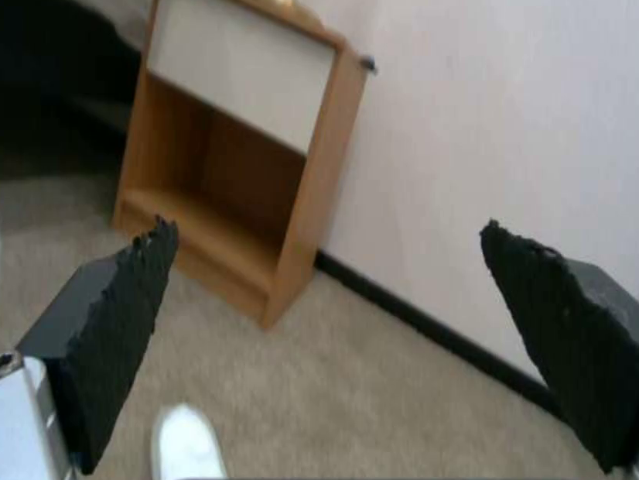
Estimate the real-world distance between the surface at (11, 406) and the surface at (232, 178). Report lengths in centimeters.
103 cm
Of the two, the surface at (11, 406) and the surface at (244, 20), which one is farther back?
the surface at (244, 20)
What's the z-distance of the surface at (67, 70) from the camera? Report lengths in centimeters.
71 cm
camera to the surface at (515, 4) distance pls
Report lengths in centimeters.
93 cm
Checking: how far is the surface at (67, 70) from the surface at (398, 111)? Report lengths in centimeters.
77 cm
